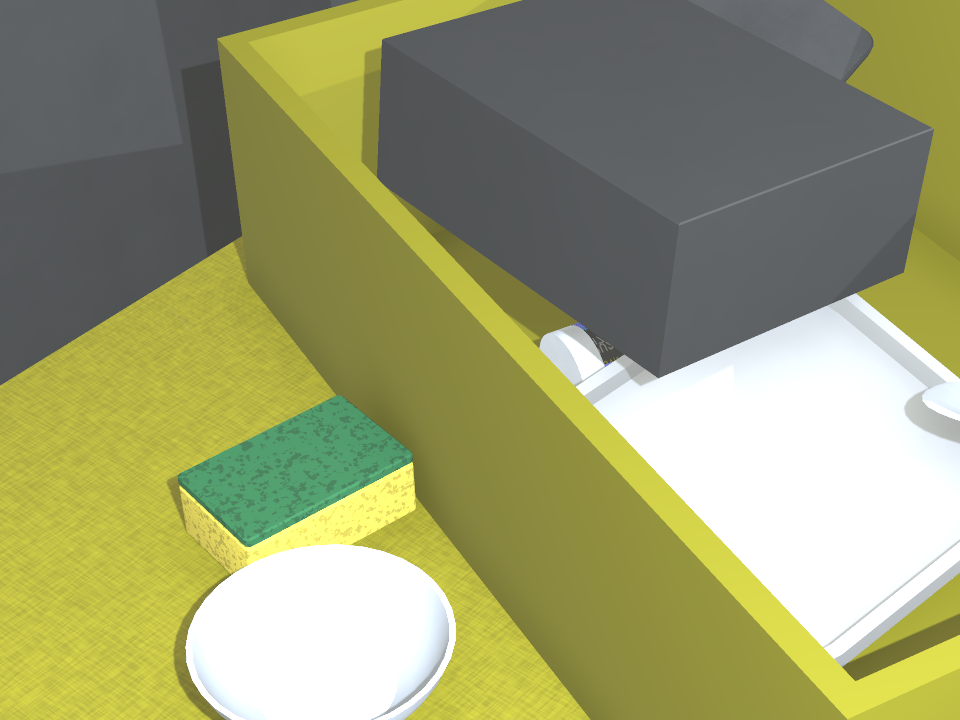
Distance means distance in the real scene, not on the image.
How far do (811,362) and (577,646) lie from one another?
234 mm

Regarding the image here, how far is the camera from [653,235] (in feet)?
3.16

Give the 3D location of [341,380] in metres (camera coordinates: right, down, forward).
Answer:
(-0.078, 0.012, 1.132)

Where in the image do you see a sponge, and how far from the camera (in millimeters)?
[299,486], 1025 millimeters

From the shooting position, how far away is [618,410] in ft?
3.43

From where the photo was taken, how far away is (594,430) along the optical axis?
0.85 m

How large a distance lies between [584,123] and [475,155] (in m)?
0.07

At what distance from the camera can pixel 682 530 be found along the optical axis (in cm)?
79.5

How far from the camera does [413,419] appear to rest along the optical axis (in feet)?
3.41

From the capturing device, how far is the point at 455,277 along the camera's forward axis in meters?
0.94

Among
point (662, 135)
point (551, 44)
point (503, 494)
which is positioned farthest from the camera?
point (551, 44)

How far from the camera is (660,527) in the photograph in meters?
0.81

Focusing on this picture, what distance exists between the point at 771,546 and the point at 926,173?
0.34 meters

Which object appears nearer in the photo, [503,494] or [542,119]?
[503,494]

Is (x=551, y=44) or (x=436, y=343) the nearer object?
(x=436, y=343)

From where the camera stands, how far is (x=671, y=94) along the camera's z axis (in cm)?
105.7

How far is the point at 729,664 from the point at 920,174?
1.221 ft

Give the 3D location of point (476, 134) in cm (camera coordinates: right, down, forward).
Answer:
(-0.2, -11.8, 105.1)
